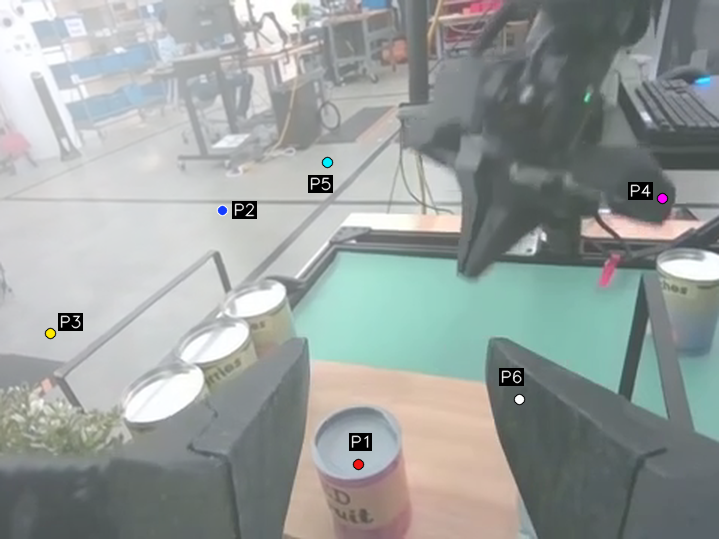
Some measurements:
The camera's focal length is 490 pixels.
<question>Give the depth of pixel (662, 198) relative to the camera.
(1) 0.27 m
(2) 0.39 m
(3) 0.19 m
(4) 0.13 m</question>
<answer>(1)</answer>
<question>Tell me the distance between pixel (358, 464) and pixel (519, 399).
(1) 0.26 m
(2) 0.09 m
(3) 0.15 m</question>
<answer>(1)</answer>
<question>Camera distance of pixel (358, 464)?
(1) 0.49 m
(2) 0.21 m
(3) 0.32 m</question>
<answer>(3)</answer>
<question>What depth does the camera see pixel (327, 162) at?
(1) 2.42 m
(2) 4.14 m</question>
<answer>(2)</answer>
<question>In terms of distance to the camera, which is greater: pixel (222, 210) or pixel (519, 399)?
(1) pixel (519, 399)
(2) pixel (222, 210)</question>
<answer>(2)</answer>
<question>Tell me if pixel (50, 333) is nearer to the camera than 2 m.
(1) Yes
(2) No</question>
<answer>(2)</answer>
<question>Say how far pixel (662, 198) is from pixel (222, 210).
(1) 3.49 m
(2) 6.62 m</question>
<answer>(1)</answer>
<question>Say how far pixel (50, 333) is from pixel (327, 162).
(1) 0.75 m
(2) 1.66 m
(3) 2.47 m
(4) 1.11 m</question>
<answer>(3)</answer>
